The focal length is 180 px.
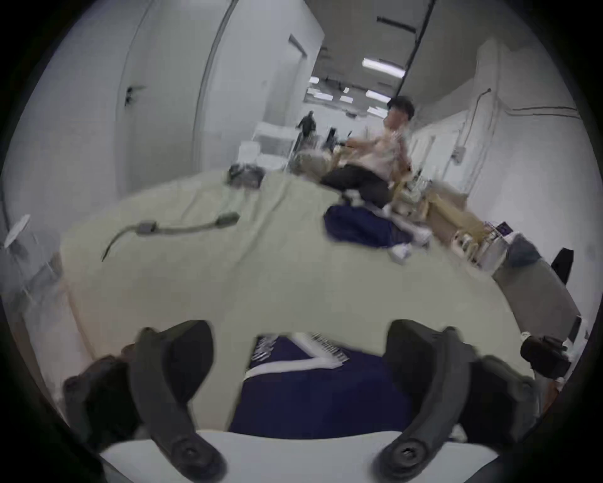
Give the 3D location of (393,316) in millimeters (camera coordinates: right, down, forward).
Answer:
(214, 173, 358)

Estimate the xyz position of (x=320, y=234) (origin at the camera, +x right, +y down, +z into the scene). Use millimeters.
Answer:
(60, -24, 563)

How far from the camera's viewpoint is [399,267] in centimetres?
53.1

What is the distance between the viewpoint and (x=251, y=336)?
0.255 metres

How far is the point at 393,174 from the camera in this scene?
1184mm

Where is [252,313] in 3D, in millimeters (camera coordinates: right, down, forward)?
(-87, 125, 290)

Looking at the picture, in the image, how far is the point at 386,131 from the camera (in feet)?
3.475

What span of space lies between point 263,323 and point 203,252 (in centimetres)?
21.6

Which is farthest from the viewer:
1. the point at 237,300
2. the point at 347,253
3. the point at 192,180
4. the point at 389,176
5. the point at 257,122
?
the point at 257,122

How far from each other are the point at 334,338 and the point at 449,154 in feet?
16.922

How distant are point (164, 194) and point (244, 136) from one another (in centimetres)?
199.1

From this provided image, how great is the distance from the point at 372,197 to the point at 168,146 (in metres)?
1.812

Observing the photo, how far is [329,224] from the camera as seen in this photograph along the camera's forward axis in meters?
0.586

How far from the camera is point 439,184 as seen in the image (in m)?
0.901

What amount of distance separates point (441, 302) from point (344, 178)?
37.60 inches

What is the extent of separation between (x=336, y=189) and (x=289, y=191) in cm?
46.9

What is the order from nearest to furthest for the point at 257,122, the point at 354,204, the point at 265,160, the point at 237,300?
the point at 237,300 < the point at 354,204 < the point at 265,160 < the point at 257,122

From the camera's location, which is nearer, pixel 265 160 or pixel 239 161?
pixel 239 161

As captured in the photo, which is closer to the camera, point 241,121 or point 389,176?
point 389,176

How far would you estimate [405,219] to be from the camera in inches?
30.51

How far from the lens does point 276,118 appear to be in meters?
2.576

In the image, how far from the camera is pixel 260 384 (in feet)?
0.616

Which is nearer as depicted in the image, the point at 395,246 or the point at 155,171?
the point at 395,246
